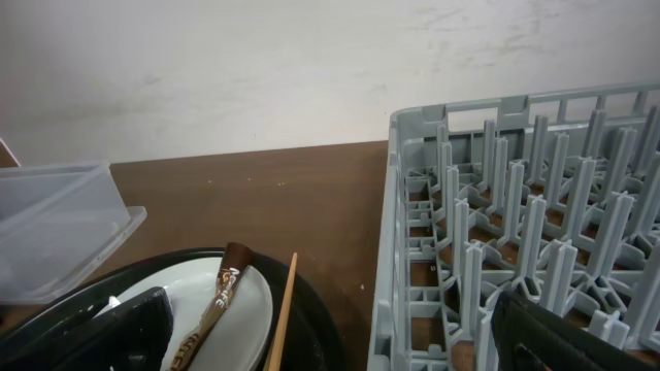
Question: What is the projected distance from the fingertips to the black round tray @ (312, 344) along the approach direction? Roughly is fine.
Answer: 125 millimeters

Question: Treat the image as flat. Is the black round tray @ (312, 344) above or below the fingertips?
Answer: below

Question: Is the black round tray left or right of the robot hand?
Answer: left

